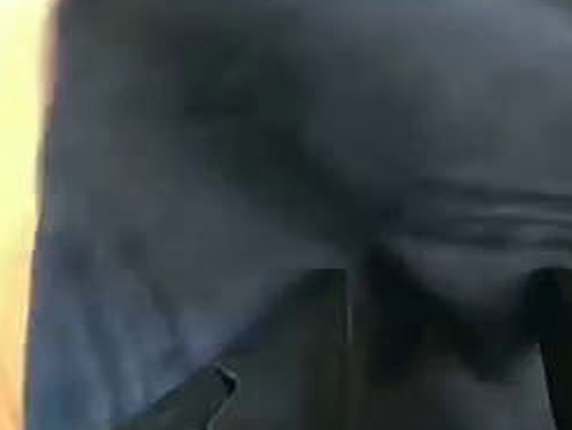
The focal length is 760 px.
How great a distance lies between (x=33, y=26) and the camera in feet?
0.47

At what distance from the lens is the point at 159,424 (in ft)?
0.21

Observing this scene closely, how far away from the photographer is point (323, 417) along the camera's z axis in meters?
0.08

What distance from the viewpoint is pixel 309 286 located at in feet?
0.32

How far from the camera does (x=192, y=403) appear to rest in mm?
69

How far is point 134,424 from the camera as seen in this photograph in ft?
0.22

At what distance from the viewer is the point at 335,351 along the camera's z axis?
0.09 meters

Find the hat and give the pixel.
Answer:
(442, 248)

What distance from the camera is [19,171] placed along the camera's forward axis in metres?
0.15
